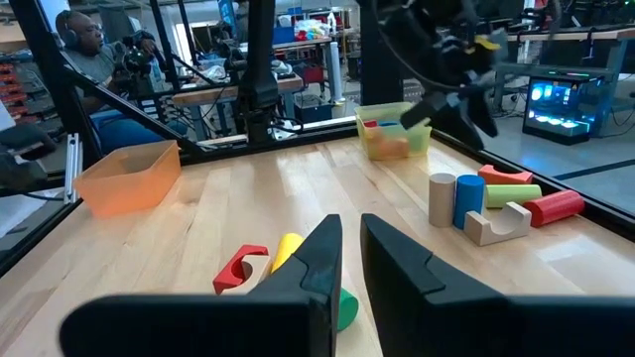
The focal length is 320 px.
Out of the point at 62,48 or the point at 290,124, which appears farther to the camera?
the point at 290,124

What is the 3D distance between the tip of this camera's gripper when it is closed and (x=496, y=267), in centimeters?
28.1

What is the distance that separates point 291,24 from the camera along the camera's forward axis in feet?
12.546

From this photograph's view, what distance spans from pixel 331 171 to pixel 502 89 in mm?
3773

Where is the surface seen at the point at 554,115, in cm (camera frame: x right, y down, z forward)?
(207.8, -54.9, 281.4)

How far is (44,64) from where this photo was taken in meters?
0.592

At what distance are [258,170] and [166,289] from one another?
0.338 meters

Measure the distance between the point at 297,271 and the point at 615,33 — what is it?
3.398 meters

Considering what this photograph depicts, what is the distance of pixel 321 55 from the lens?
411.1cm

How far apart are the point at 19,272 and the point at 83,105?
36.4 centimetres

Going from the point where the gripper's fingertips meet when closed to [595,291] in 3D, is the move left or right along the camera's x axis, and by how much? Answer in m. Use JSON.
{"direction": "right", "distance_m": 0.233}

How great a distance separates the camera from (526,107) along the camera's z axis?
119.32 inches

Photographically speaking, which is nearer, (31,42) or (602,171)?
(31,42)

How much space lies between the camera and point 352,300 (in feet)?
0.895

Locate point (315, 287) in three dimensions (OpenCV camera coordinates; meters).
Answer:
(0.000, 0.021, 0.062)

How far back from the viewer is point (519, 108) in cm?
361.1

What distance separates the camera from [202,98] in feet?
6.167

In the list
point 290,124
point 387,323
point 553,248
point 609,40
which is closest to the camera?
point 387,323

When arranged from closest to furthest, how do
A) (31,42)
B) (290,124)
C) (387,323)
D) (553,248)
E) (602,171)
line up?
1. (387,323)
2. (553,248)
3. (31,42)
4. (290,124)
5. (602,171)

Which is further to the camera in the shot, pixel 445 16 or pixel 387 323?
pixel 445 16

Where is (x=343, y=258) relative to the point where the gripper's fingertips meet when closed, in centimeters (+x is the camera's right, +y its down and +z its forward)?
(2.1, 7.1, 25.6)

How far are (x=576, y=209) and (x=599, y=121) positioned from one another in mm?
3095

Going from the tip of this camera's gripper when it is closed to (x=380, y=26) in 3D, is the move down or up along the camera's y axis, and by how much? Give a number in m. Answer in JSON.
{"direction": "up", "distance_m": 0.222}

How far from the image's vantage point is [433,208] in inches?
15.78

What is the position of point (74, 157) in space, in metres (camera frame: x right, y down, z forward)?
(-0.486, -0.043, 0.651)

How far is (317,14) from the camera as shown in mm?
4005

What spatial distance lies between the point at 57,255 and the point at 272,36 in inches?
20.09
